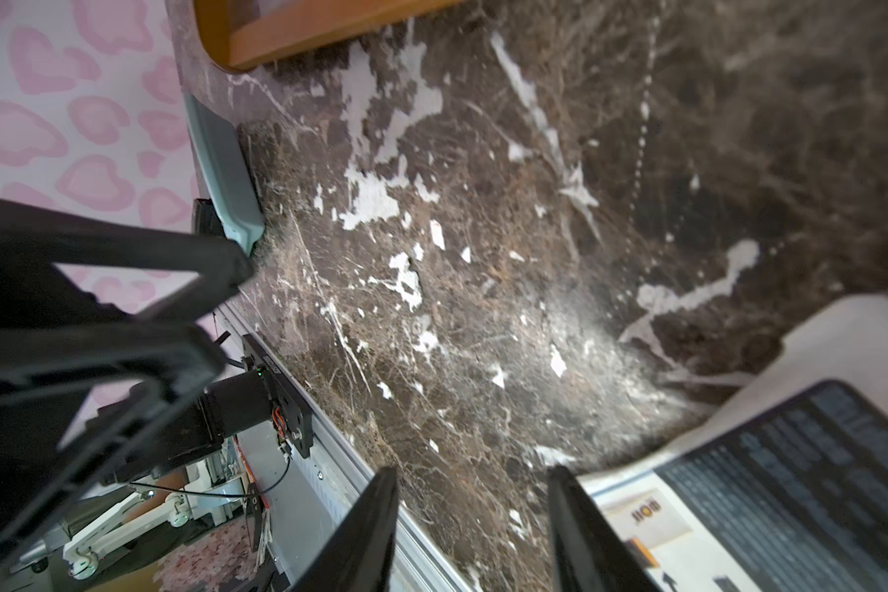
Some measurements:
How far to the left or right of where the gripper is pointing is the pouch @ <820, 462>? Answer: Right 9.2 centimetres
